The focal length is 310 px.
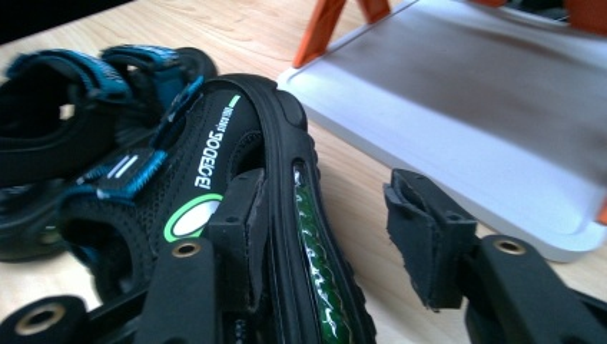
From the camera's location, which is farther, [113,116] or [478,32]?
[478,32]

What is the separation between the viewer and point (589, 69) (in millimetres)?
261

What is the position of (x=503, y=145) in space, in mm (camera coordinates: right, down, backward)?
(136, -18, -209)

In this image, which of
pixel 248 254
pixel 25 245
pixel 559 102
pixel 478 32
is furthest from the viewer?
pixel 478 32

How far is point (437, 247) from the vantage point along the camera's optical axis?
0.245ft

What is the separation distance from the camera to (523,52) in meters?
0.282

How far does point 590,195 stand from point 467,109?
3.66 inches

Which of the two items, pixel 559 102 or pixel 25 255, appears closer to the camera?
pixel 25 255

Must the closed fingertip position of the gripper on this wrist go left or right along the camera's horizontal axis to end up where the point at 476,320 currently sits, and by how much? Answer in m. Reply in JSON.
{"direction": "right", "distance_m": 0.029}

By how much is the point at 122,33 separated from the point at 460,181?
0.390 m

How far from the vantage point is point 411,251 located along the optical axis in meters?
0.088

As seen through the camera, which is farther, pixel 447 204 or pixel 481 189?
pixel 481 189

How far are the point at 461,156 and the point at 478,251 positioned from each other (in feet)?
0.506

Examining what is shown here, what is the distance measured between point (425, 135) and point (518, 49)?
0.518 feet

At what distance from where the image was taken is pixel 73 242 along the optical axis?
0.125 m

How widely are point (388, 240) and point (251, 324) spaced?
12.2cm

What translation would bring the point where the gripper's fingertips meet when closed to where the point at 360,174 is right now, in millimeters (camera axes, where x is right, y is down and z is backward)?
(30, -5, -100)

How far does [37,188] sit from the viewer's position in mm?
174

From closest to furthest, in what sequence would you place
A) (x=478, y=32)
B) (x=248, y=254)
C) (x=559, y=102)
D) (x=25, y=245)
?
(x=248, y=254) < (x=25, y=245) < (x=559, y=102) < (x=478, y=32)

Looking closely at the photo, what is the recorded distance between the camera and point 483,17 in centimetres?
32.6

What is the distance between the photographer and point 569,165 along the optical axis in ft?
0.639

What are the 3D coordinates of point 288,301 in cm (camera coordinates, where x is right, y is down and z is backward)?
(-0.4, 3.2, -7.6)

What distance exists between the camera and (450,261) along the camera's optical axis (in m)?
0.074

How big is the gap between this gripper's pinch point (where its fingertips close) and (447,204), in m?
0.043

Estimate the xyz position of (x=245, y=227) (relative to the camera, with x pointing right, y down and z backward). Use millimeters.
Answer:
(-13, 12, -69)

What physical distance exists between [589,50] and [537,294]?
33.8cm

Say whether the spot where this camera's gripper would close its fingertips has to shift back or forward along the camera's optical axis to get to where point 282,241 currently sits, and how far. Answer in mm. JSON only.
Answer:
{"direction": "back", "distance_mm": 27}
